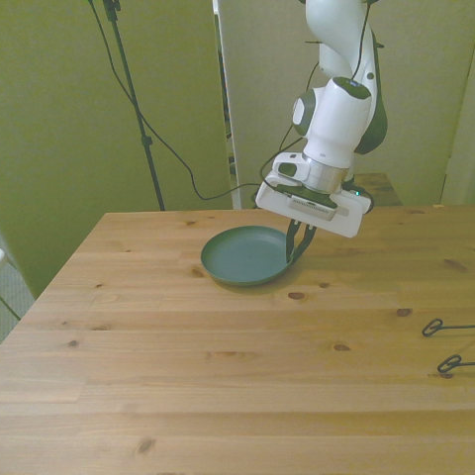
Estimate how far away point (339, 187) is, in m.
0.67
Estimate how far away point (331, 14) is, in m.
0.72
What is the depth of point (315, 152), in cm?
63.8
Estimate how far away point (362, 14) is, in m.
0.73
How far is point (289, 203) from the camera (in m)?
0.70
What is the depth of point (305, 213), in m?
0.71
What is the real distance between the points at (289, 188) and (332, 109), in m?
0.16
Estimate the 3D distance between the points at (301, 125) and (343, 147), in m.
0.10
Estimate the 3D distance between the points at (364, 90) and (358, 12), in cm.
22.9
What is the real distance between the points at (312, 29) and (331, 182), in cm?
34.1
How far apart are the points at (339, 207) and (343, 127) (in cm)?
14.9
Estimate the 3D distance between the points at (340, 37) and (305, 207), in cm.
34.2
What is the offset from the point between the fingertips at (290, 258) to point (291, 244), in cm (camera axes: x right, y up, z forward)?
0.1, 2.9, -2.7
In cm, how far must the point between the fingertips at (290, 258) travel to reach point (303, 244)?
4.9
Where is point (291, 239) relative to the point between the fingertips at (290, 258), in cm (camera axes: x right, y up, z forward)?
0.1, 3.8, -3.2
